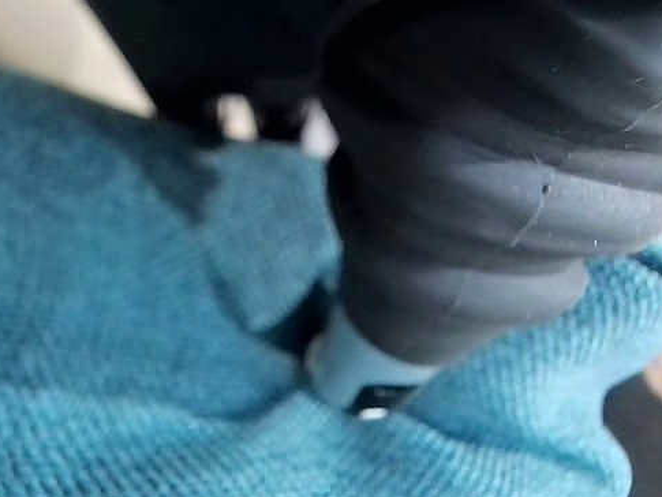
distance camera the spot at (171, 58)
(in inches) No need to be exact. Around 4 inches
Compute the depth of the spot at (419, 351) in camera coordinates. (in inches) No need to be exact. Around 3 inches
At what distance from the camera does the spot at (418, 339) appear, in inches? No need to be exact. Around 3 inches
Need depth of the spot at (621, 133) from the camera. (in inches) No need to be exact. Around 2 inches
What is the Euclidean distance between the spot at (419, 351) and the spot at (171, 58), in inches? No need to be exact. Around 3 inches
